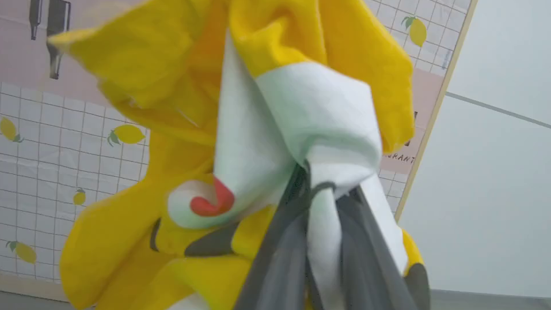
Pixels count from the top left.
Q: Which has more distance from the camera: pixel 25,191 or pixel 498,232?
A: pixel 498,232
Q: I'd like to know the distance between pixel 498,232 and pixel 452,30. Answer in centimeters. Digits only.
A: 89.6
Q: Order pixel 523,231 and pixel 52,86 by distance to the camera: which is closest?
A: pixel 52,86
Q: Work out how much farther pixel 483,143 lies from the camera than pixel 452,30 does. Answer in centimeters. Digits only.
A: 23.1
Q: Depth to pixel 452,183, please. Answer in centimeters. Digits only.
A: 99.3
